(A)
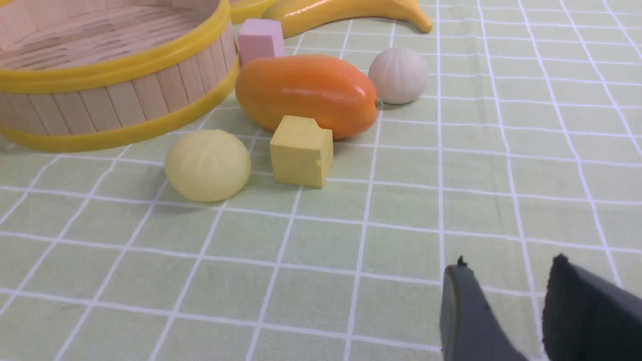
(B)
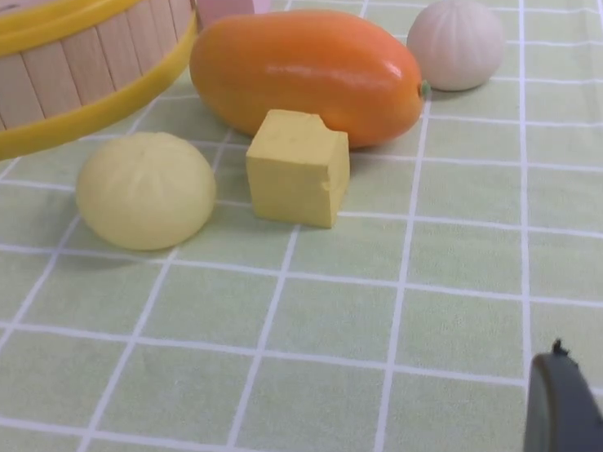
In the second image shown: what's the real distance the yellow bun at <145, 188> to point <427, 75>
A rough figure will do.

roughly 159 mm

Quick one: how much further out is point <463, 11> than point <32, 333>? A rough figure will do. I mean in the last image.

roughly 77 mm

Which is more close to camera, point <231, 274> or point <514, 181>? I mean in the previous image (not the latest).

point <231, 274>

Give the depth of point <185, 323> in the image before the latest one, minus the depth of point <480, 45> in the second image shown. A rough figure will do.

-118 mm

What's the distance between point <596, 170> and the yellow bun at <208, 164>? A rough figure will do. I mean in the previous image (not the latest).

roughly 258 mm

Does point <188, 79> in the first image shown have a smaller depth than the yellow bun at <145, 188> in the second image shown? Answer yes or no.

no

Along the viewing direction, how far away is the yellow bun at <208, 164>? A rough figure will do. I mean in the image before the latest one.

roughly 288 mm

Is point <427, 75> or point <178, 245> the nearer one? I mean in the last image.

point <178, 245>

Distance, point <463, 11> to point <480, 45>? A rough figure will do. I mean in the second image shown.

roughly 19 mm

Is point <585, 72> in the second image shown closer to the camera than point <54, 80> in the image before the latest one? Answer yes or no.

no

